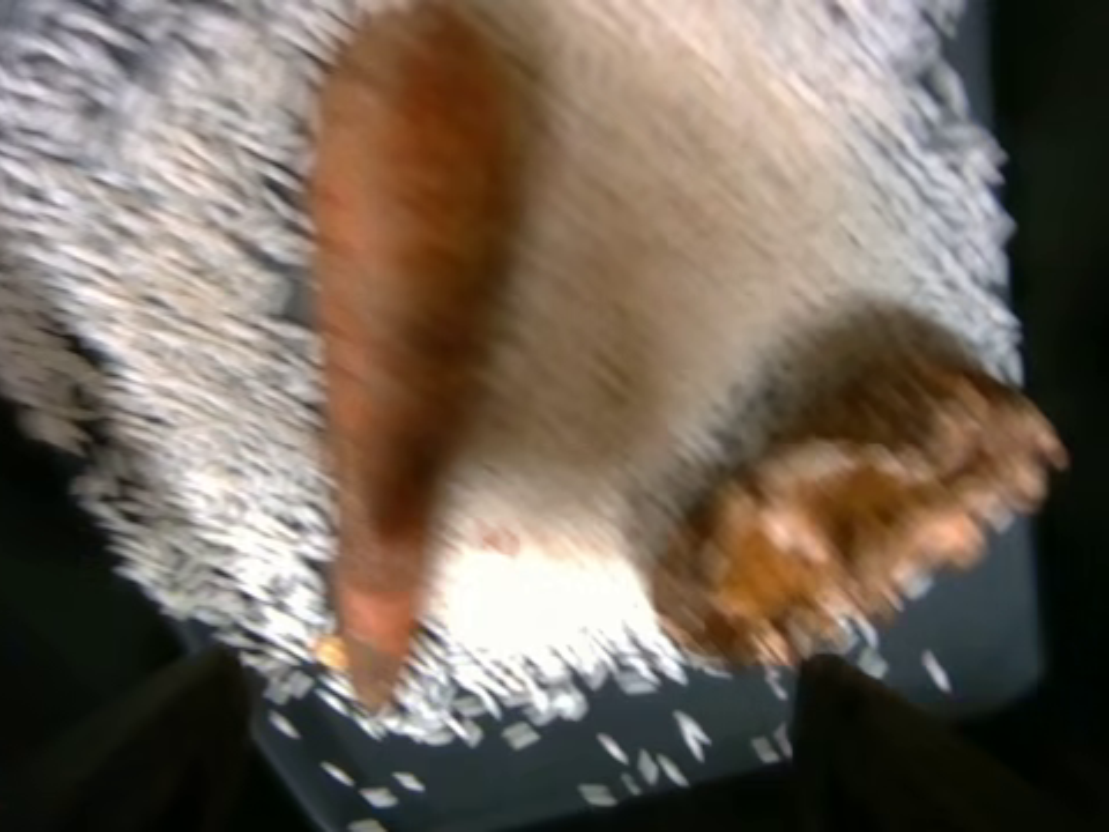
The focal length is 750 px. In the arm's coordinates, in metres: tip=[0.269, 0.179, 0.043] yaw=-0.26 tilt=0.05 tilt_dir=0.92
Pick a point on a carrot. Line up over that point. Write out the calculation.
Carrot: pixel (414, 165)
Going straight down, the gripper lands at: (512, 502)
Offset right in the picture: about -0.012 m
Offset up in the picture: about 0.061 m
Picture right, in the arm's axes = (cos(yaw), sin(yaw)) = (cos(-0.26), sin(-0.26)) = (0.966, -0.257)
Picture up, in the arm's axes = (-sin(yaw), cos(yaw)) = (0.257, 0.966)
Move = offset right * picture right + offset up * picture up = -0.012 * (0.966, -0.257) + 0.061 * (0.257, 0.966) = (0.004, 0.062) m
Target = tip + move = (0.269, 0.179) + (0.004, 0.062) = (0.273, 0.241) m
Distance to move = sqrt(0.004^2 + 0.062^2) = 0.062 m
Lined up before moving (within 0.02 m)? 0.062 >= 0.02, so no
